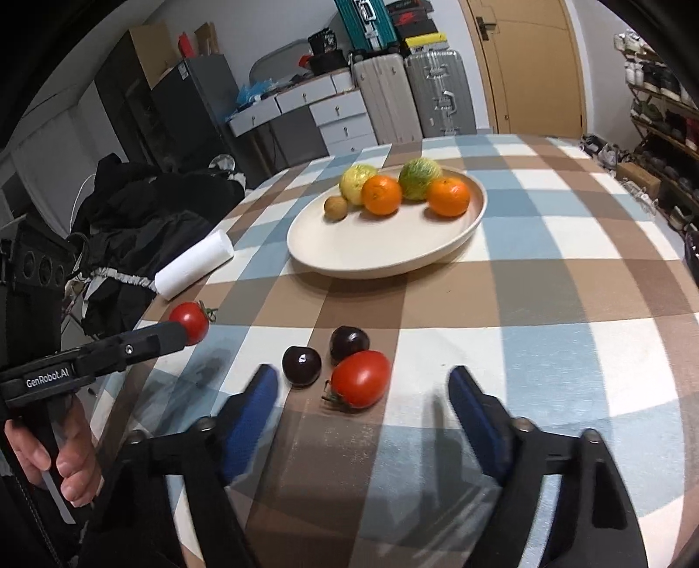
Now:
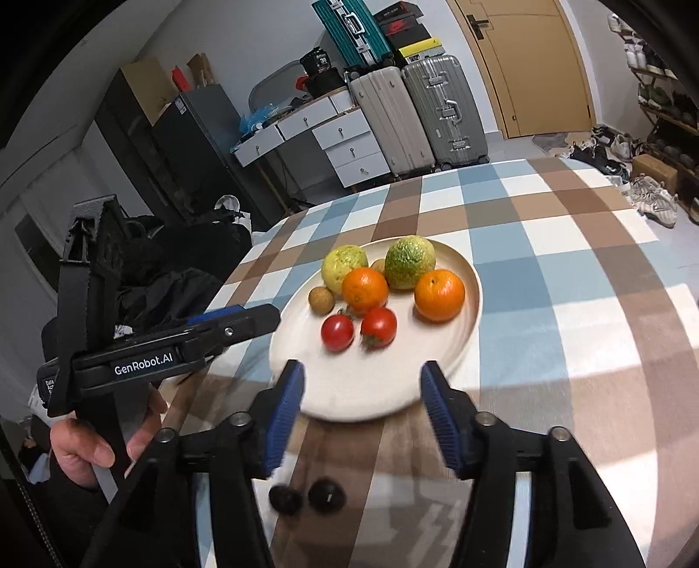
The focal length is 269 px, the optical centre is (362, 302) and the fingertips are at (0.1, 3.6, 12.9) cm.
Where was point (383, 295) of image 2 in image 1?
[398, 197]
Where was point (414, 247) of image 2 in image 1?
[426, 163]
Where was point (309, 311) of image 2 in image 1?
[323, 218]
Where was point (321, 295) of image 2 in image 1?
[337, 200]
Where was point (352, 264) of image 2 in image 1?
[370, 175]
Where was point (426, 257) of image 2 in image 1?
[436, 172]
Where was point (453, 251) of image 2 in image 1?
[458, 173]
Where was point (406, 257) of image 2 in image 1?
[419, 169]
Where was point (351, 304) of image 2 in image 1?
[367, 206]
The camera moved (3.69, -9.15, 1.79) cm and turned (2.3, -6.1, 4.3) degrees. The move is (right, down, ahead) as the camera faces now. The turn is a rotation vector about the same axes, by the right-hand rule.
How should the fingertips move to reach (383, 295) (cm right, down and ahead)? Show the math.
Match in image 1: (398, 197)
Lens distortion: too large to triangulate
Depth ≈ 23.2 cm
Right of the camera = (x − centre x) × depth ÷ focal length = (383 − 362) × 23.2 ÷ 269 = 1.8 cm
Down from the camera = (y − centre y) × depth ÷ focal length = (295 − 302) × 23.2 ÷ 269 = -0.6 cm
From the fingertips = (right, down, depth) − fingertips = (1.8, -0.6, 23.2) − (0.1, 3.6, 12.9) = (1.7, -4.2, 10.3) cm
Between the fingers? no
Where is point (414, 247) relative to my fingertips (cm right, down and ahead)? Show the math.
Match in image 1: (426, 163)
Lens distortion: too large to triangulate
Depth ≈ 22.4 cm
Right of the camera ≈ 4.5 cm
Down from the camera ≈ -4.7 cm
From the fingertips = (right, down, depth) − fingertips = (4.5, -4.7, 22.4) − (0.1, 3.6, 12.9) = (4.4, -8.3, 9.5) cm
Between the fingers? no
